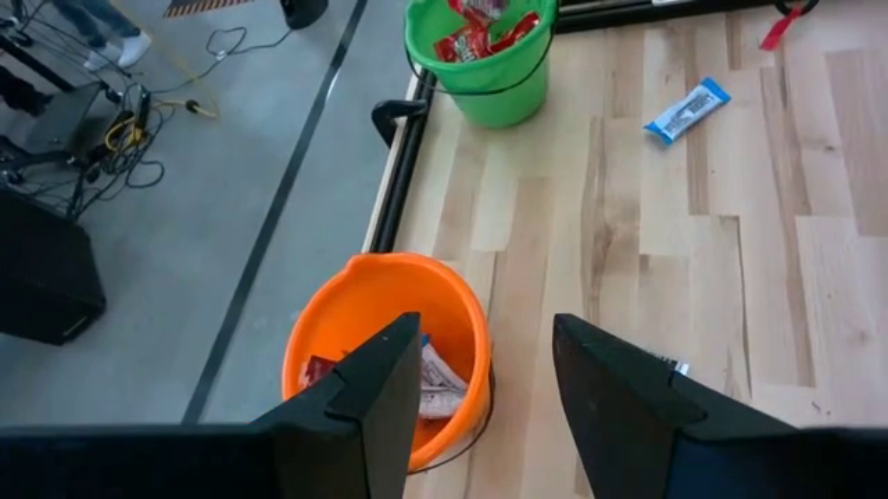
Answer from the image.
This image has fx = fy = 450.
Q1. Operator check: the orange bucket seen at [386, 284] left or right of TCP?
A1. Left.

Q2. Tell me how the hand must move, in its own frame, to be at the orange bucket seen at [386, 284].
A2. Left 6.5 centimeters, down 10.4 centimeters, forward 26.4 centimeters.

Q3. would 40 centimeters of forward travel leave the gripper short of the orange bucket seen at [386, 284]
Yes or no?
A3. No.

